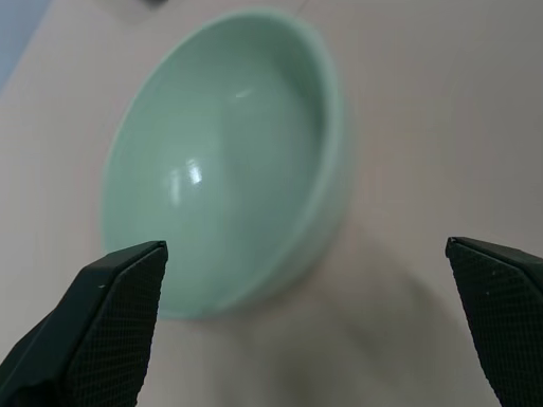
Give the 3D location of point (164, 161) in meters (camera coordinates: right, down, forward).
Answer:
(-0.060, -0.024, 0.239)

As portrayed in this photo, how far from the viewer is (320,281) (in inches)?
7.07

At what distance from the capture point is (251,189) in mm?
224

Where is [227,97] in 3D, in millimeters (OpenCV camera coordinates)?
(-24, -58, 233)

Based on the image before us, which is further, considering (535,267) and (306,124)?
(306,124)

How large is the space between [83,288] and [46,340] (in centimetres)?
1.2

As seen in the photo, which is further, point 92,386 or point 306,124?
point 306,124

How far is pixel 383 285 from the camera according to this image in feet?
0.529

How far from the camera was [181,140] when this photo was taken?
0.241m

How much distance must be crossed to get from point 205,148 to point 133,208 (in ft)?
0.174

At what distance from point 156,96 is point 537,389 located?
0.213m

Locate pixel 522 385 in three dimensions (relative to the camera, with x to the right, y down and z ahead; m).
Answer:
(0.045, 0.033, 0.073)

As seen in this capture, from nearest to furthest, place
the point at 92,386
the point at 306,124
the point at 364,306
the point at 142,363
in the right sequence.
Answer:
the point at 92,386
the point at 142,363
the point at 364,306
the point at 306,124

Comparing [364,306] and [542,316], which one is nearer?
[542,316]

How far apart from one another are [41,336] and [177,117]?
0.189 metres

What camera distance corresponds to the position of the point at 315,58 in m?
0.170

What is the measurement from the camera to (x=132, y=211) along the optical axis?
0.746 feet

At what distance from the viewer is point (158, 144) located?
23.8 centimetres

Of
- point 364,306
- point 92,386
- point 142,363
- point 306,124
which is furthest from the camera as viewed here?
point 306,124

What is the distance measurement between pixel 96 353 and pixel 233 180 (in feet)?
0.575

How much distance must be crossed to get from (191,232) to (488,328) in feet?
0.562

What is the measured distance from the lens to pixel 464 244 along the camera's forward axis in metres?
0.097

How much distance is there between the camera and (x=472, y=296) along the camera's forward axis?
0.303ft
